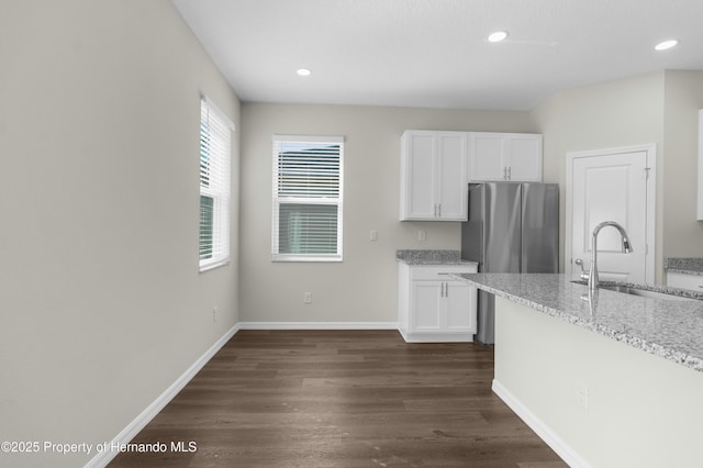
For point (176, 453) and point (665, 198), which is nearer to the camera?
point (176, 453)

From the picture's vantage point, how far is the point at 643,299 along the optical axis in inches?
62.2

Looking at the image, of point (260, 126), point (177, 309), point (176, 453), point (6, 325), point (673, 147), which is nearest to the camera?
point (6, 325)

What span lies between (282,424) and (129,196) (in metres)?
1.63

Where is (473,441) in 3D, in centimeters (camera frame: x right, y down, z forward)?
(71, 120, 208)

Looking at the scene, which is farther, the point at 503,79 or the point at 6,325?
the point at 503,79

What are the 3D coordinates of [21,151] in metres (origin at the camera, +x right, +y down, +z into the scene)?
(-1.19, -0.30, 1.29)

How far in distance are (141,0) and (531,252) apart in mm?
3930

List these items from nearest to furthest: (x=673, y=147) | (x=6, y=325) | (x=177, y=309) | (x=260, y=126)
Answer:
(x=6, y=325) → (x=177, y=309) → (x=673, y=147) → (x=260, y=126)

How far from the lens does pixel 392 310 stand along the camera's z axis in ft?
14.6

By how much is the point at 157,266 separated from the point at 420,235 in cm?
302

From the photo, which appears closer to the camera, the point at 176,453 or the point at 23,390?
the point at 23,390

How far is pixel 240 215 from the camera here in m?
4.34

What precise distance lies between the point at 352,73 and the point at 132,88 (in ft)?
6.90

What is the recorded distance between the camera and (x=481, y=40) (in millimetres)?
2889

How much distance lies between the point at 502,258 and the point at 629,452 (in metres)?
2.43

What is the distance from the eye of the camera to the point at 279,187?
4398 millimetres

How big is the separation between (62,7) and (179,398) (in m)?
2.37

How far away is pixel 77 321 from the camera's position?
5.20 ft

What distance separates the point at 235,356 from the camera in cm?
341

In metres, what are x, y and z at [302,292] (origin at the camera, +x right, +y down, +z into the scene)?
(-0.60, 0.72, 4.39)

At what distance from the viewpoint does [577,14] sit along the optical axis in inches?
101

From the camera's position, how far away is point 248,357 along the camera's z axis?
11.1ft
